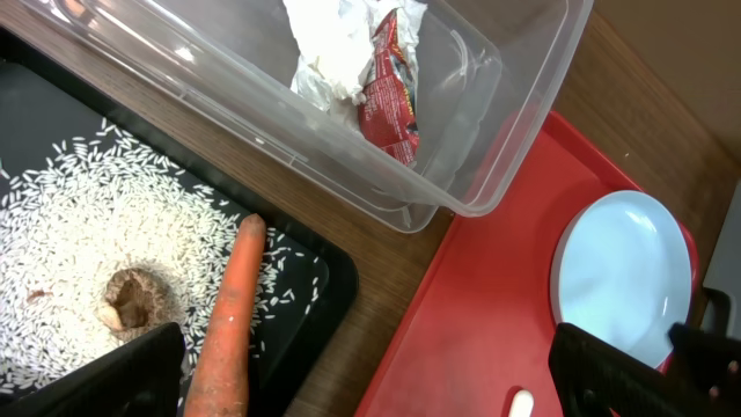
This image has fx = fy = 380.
[request] fingers -> the black tray near (58, 109): lateral, vertical, depth? (in cm) No need to be exact.
[reply] Move the gripper 19 centimetres to the left, 3 centimetres up and 16 centimetres forward.
[request] How far in front of the end effector tip, along its axis, is the red wrapper near (387, 117)? (in cm) No need to be exact.
[reply] Looks like 18 centimetres.
[request] In the photo, does the red wrapper near (387, 117) appear to the left of the hand? (yes/no)
[reply] No.
[request] What's the planar correction from the current tool axis to the red serving tray near (467, 353)? (in cm) No need to be exact.
[reply] The move is 8 centimetres to the right and 18 centimetres down.
[request] What's the depth to the red serving tray near (467, 353)? (in cm) No need to be exact.
[reply] Approximately 32 centimetres.
[request] Measure how far the red wrapper near (387, 117) sits above or below the gripper's centerline in the wrist view. (in cm) No need to be exact.
[reply] Around 2 centimetres up, I think.
